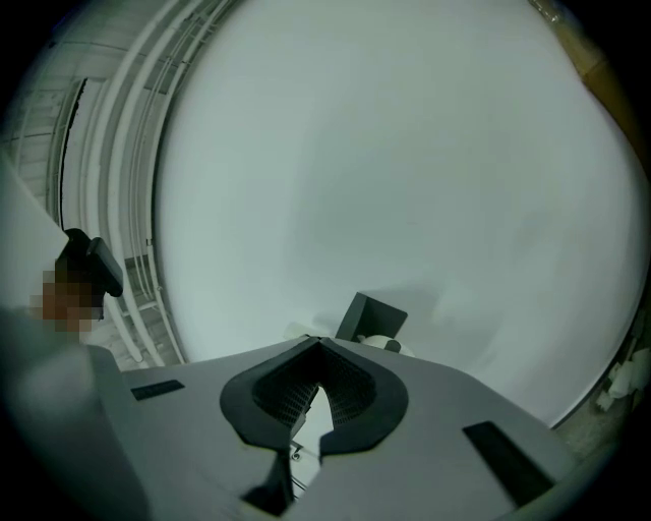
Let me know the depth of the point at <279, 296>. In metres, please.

The point at <279, 296> sits about 0.330 meters away.

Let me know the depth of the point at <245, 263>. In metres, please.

The point at <245, 263> sits about 0.354 meters away.

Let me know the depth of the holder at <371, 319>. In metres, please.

The holder at <371, 319> sits about 0.252 meters away.

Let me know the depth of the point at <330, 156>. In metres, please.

The point at <330, 156> sits about 0.222 meters away.

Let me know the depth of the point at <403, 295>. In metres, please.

The point at <403, 295> sits about 0.225 meters away.

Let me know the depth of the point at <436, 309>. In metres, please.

The point at <436, 309> sits about 0.206 meters away.

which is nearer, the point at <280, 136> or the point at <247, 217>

The point at <280, 136> is the nearer one.

